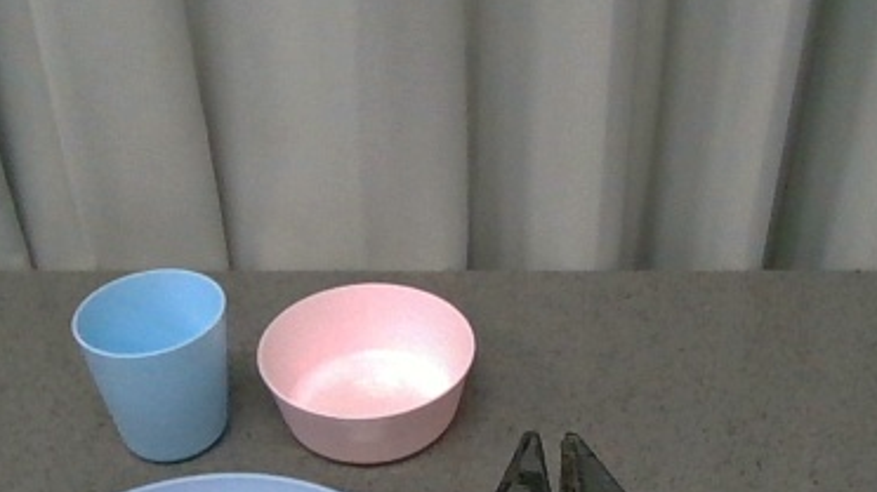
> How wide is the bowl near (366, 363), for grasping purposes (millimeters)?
116 mm
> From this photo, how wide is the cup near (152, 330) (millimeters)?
68 mm
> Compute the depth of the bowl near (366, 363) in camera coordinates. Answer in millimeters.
581 mm
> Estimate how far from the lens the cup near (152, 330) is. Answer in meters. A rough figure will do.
0.53 m
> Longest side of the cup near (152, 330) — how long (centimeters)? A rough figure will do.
10 cm
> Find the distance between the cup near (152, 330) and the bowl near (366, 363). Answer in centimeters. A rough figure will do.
13 cm
